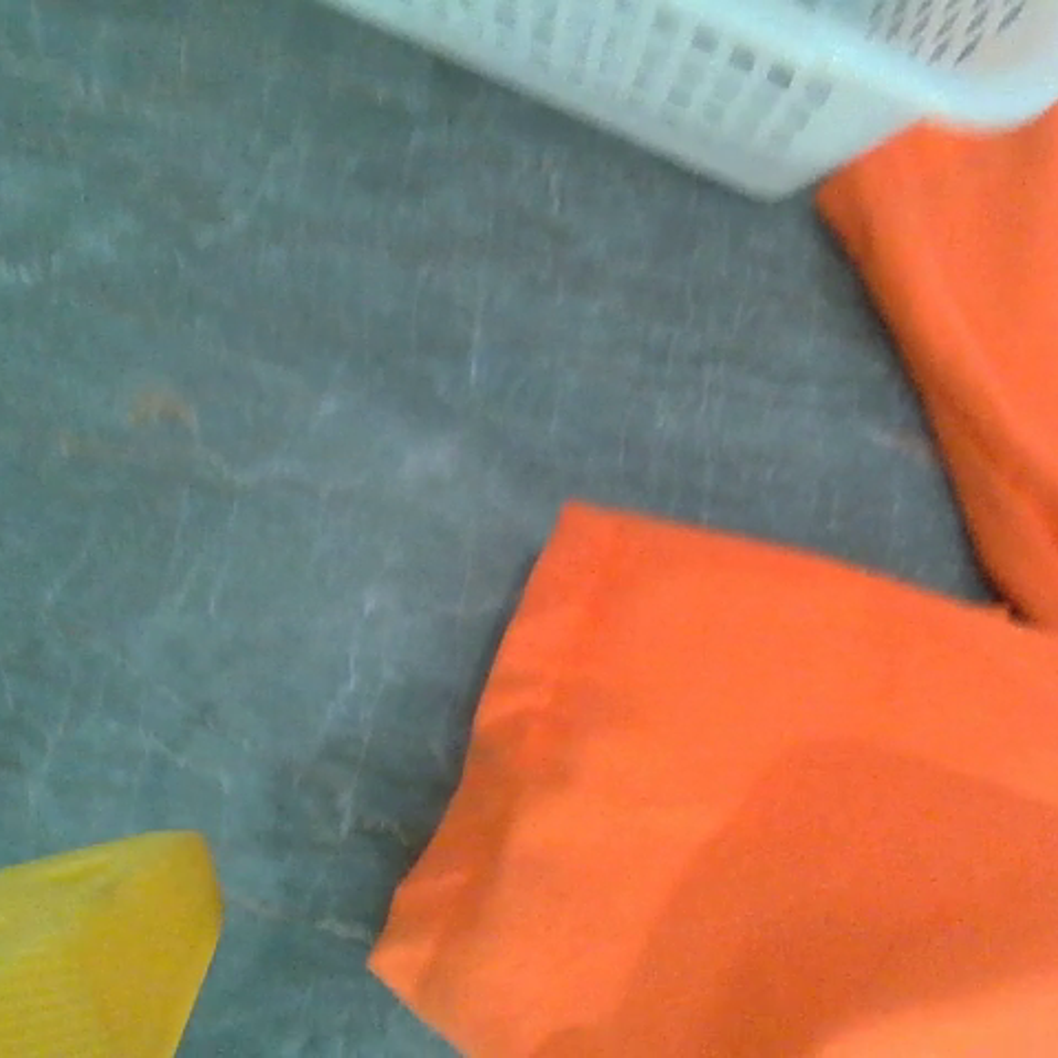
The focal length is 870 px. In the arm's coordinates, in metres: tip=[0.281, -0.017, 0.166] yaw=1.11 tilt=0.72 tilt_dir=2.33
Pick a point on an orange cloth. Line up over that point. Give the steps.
Orange cloth: pixel (763, 814)
Where the gripper would land: (497, 783)
Gap right in the image ≈ 0.068 m
Gap up in the image ≈ -0.010 m
Image right, in the arm's axes = (cos(yaw), sin(yaw)) = (cos(1.11), sin(1.11)) = (0.445, 0.896)
Image up, in the arm's axes = (-sin(yaw), cos(yaw)) = (-0.896, 0.445)
Move = gap right × image right + gap up × image up = 0.068 × (0.445, 0.896) + (-0.010) × (-0.896, 0.445) = (0.039, 0.056) m
Target = tip + move = (0.281, -0.017) + (0.039, 0.056) = (0.320, 0.039) m
Length of the move = √(0.039² + 0.056²) = 0.068 m
Lined up already (within 0.02 m)? 0.068 ≥ 0.02, so no
